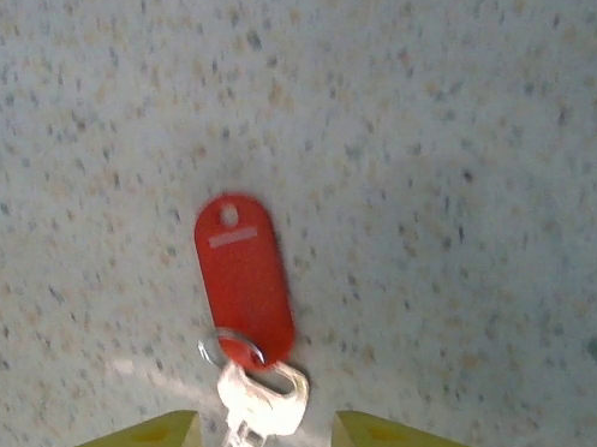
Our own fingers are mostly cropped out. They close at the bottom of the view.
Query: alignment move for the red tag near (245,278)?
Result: 0.5 centimetres left; 1.2 centimetres up
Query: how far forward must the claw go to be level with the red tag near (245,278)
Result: 4.2 centimetres
